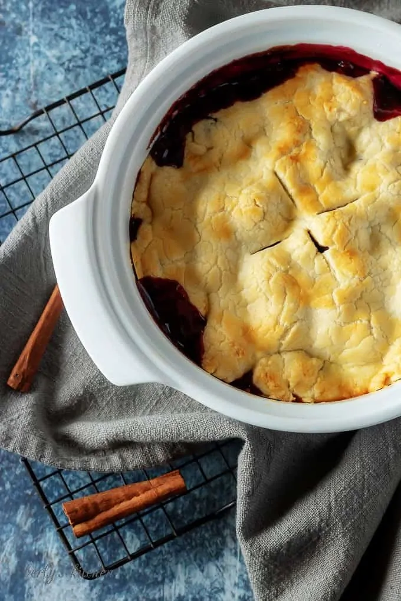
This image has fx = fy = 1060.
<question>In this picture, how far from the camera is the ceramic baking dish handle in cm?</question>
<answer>57.4 centimetres</answer>
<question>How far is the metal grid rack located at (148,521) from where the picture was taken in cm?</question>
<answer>69.6 centimetres</answer>
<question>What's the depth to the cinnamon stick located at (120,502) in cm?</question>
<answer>67.1 centimetres</answer>
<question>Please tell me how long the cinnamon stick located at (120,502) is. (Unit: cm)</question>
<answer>7.7 centimetres</answer>
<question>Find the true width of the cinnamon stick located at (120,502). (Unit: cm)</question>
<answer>1.9 centimetres</answer>
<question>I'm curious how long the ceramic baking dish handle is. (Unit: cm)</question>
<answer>10.1 centimetres</answer>
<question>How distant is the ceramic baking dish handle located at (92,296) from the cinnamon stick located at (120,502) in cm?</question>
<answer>16.2 centimetres</answer>
